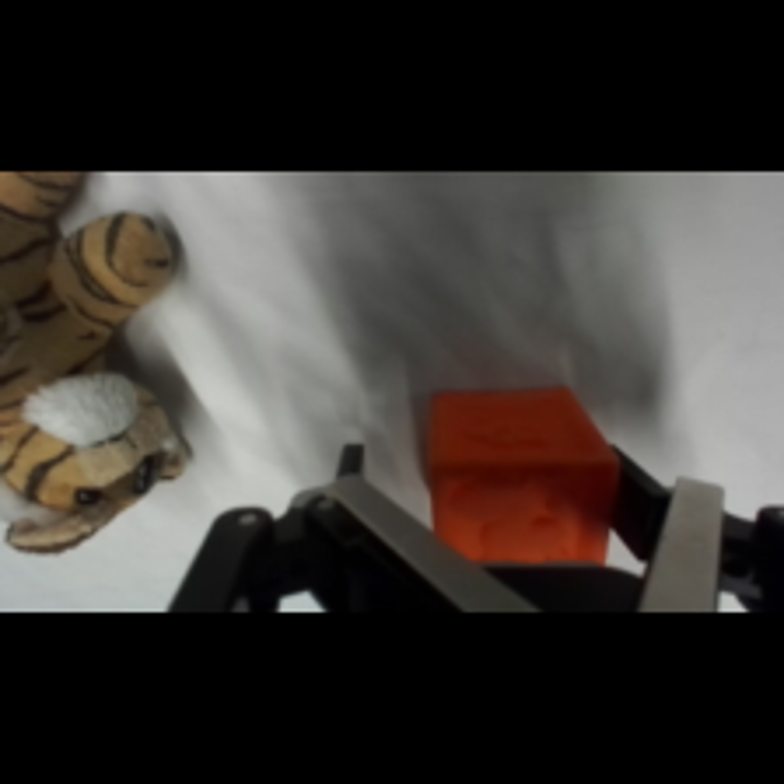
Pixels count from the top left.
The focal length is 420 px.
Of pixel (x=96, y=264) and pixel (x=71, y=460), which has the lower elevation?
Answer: Pixel (x=96, y=264).
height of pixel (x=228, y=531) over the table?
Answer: 8.6 cm.
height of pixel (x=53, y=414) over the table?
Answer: 5.2 cm.
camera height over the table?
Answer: 15.7 cm.
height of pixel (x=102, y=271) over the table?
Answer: 2.3 cm.
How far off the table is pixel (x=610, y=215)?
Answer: 0.0 cm.
